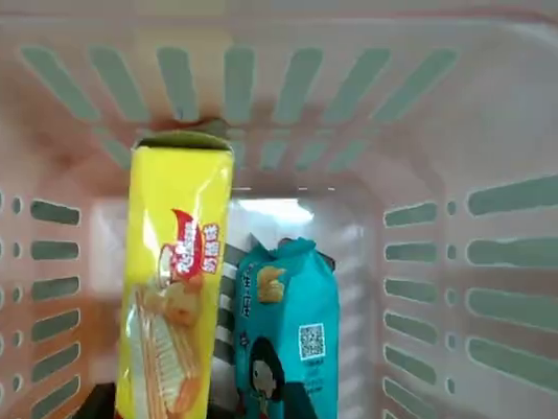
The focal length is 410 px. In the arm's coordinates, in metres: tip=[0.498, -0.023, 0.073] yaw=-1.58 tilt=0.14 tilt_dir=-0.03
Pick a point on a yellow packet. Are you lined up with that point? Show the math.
Yellow packet: pixel (183, 169)
Spot straight below the gripper: (203, 394)
Offset right in the picture: about -0.004 m
Offset up in the picture: about 0.080 m
Picture right, in the arm's axes = (cos(yaw), sin(yaw)) = (cos(-1.58), sin(-1.58)) = (-0.009, -1.000)
Picture up, in the arm's axes = (-sin(yaw), cos(yaw)) = (1.000, -0.009)
Move = offset right * picture right + offset up * picture up = -0.004 * (-0.009, -1.000) + 0.080 * (1.000, -0.009) = (0.080, 0.003) m
New position = tip + move = (0.498, -0.023) + (0.080, 0.003) = (0.578, -0.020) m
Distance to move = sqrt(0.080^2 + 0.003^2) = 0.080 m
Lined up (within 0.02 m)? 0.080 >= 0.02, so no
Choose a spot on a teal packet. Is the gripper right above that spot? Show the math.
Teal packet: pixel (287, 303)
Spot straight below the gripper: (203, 394)
Offset right in the picture: about 0.036 m
Offset up in the picture: about 0.033 m
Picture right, in the arm's axes = (cos(yaw), sin(yaw)) = (cos(-1.58), sin(-1.58)) = (-0.009, -1.000)
Picture up, in the arm's axes = (-sin(yaw), cos(yaw)) = (1.000, -0.009)
Move = offset right * picture right + offset up * picture up = 0.036 * (-0.009, -1.000) + 0.033 * (1.000, -0.009) = (0.033, -0.036) m
New position = tip + move = (0.498, -0.023) + (0.033, -0.036) = (0.531, -0.059) m
Distance to move = sqrt(0.033^2 + (-0.036)^2) = 0.049 m
Lined up (within 0.02 m)? 0.049 >= 0.02, so no
